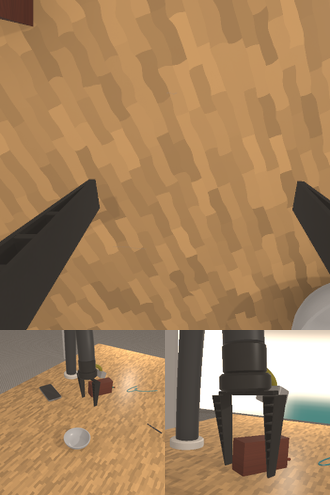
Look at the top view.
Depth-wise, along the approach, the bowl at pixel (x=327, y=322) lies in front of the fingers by 2 inches.
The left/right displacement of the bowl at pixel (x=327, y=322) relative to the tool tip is 5 inches right.
